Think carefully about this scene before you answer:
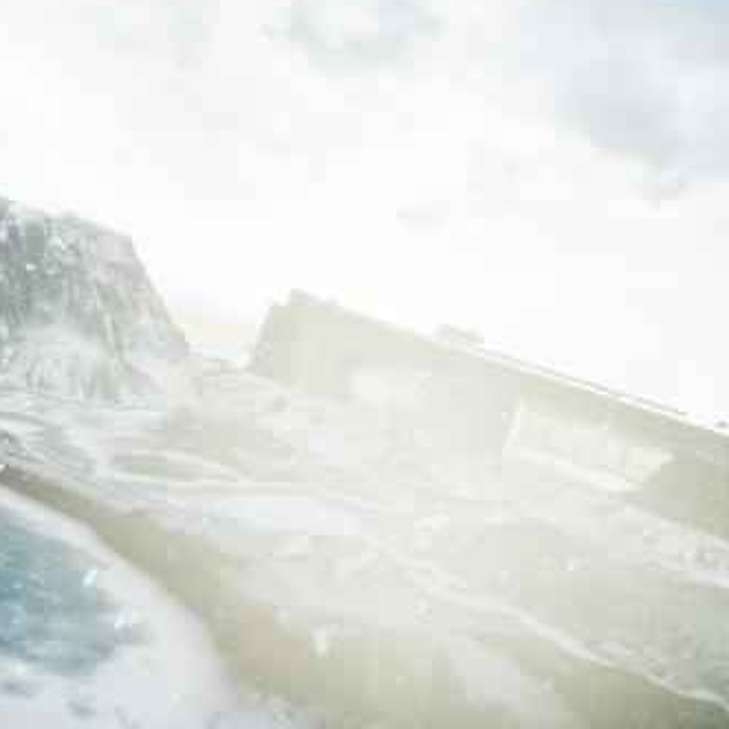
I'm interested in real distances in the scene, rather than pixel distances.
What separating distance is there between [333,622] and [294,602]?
87cm

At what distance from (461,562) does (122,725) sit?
1033cm

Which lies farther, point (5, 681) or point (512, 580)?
point (512, 580)

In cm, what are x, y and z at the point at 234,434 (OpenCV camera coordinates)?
(-380, 213, 2138)

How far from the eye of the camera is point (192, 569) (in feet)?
38.5

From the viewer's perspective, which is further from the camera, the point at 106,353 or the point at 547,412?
the point at 547,412

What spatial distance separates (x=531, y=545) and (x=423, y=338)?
20.8 meters

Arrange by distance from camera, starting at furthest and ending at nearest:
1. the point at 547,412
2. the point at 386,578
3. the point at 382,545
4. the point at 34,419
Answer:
the point at 547,412
the point at 34,419
the point at 382,545
the point at 386,578

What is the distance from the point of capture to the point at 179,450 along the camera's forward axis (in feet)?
65.2

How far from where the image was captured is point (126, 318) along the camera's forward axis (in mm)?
32118

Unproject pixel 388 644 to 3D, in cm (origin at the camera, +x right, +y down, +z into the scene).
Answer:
(37, 394, 992)

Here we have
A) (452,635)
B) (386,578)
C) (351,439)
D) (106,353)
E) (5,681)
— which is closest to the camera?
(5,681)

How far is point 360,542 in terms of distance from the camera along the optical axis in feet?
52.9

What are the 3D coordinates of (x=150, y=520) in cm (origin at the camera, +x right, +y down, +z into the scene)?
(-375, 280, 1287)

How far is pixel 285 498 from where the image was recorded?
19400 mm

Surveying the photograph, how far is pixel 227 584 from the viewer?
1148 centimetres

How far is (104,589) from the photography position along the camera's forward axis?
36.0 ft

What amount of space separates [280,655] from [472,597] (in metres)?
6.64

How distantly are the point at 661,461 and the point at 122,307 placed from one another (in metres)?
25.1

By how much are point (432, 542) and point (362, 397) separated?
1739 centimetres

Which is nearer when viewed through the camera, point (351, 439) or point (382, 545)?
point (382, 545)

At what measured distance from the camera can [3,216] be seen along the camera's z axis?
2725 centimetres

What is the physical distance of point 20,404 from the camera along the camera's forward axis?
64.1ft
